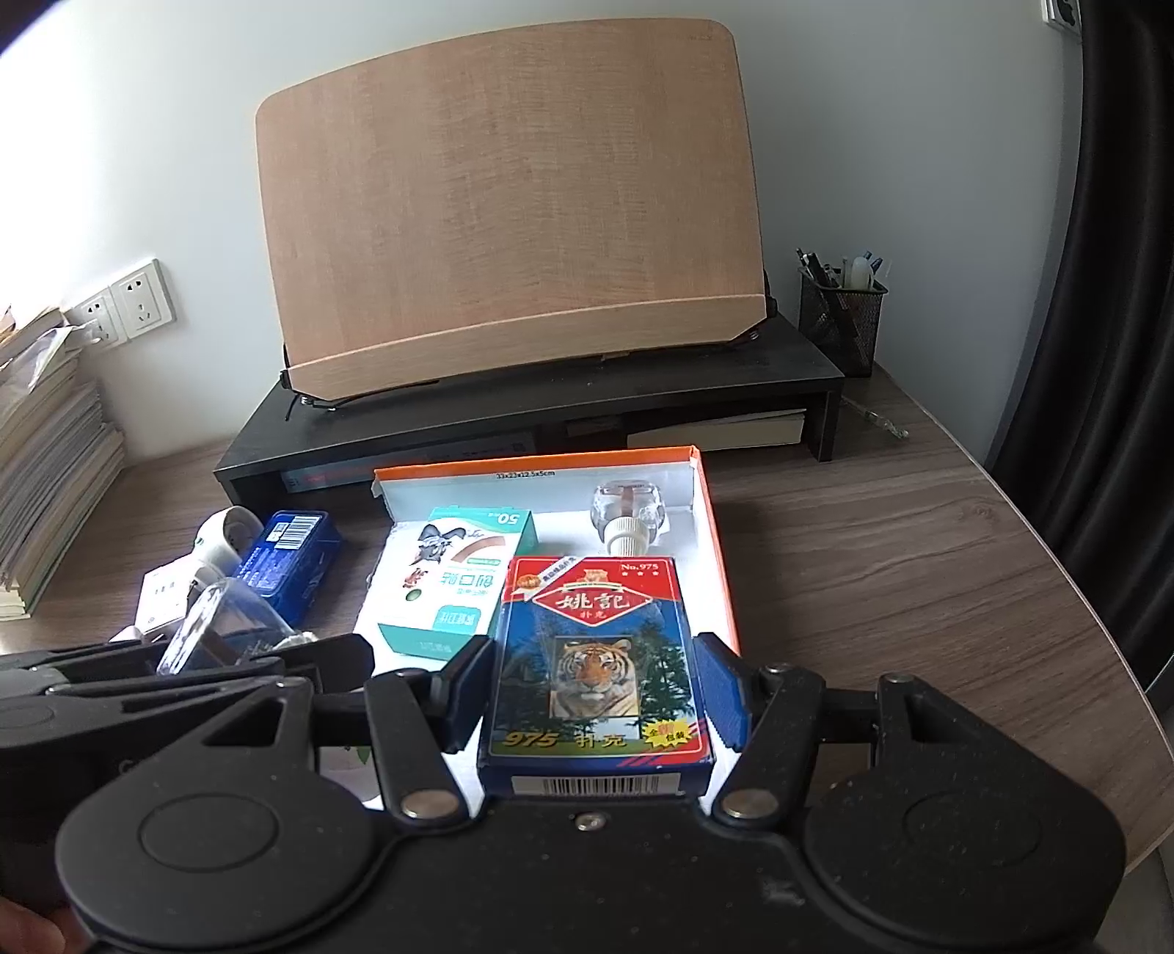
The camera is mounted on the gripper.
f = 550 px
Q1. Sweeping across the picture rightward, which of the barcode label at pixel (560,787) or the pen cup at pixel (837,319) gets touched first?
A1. the barcode label

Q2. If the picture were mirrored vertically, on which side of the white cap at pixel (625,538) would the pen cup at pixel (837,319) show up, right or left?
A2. right

